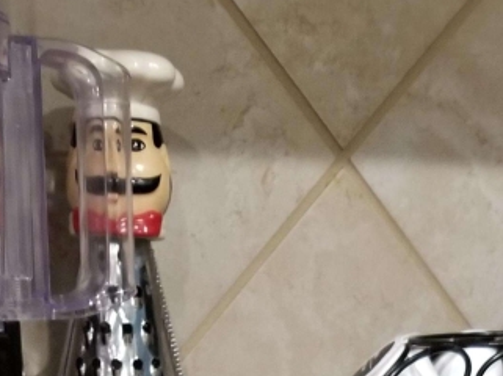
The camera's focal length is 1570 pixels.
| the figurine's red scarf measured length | 4.5 centimeters |
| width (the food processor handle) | 5.8 centimeters |
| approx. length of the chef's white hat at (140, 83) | 6.6 centimeters |
